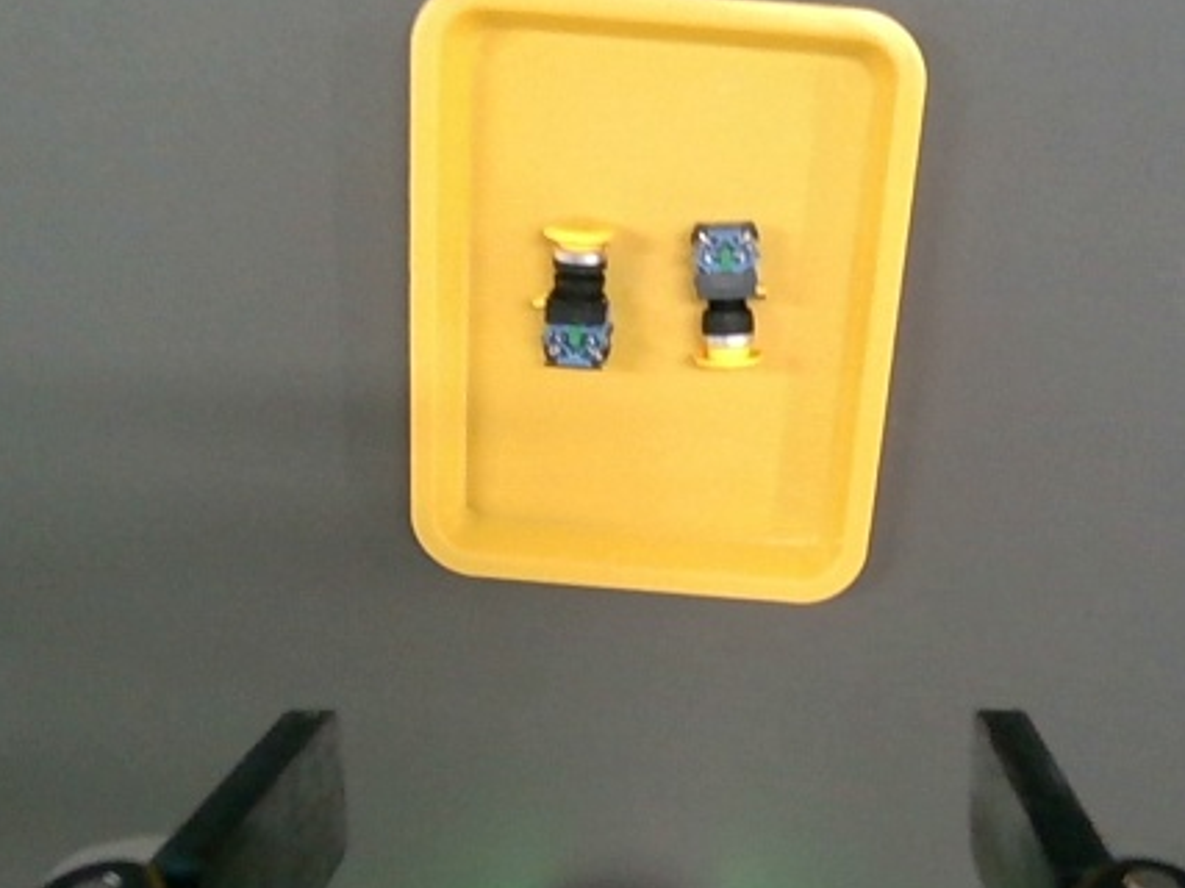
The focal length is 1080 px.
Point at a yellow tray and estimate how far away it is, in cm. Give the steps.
Location: (648, 115)
Edges: (413, 271), (894, 310)
Size in pixels = sqrt((894 - 413)^2 + (310 - 271)^2) = 483 px
Actual size ≈ 26.5 cm
Distance = focal length * actual size / size in pixels = 1080 * 26.5 / 483 = 59.3 cm
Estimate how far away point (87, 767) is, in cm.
71.7
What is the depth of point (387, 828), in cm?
72.2
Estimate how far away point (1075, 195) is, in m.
0.59
